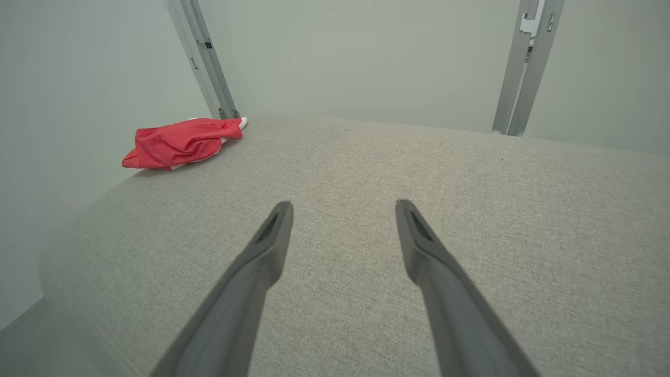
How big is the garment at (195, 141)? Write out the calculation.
True size ≈ 20.9 cm
Opposite edges: (127, 155), (241, 132)
Size in the image = √((241 - 127)² + (155 - 132)²) = 116 px
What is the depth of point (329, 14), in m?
0.698
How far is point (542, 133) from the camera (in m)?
0.614
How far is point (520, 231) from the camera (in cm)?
23.4
